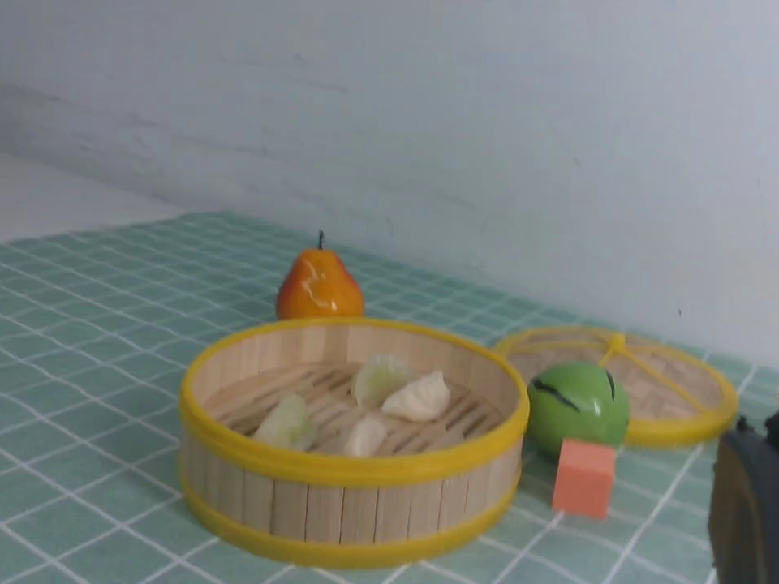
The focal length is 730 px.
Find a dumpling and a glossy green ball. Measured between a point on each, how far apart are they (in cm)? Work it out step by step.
Dumpling: pixel (418, 402), depth ≈ 51.8 cm
Glossy green ball: pixel (576, 396), depth ≈ 51.8 cm
Difference in the image plane ≈ 11.2 cm
Depth difference = 51.8 - 51.8 = 0.0 cm
Total distance = √(difference in the image plane² + depth difference²) = √(11.2² + 0.0²) = 11.2 cm
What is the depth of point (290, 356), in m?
0.56
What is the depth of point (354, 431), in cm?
49.8
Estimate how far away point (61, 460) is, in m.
0.50
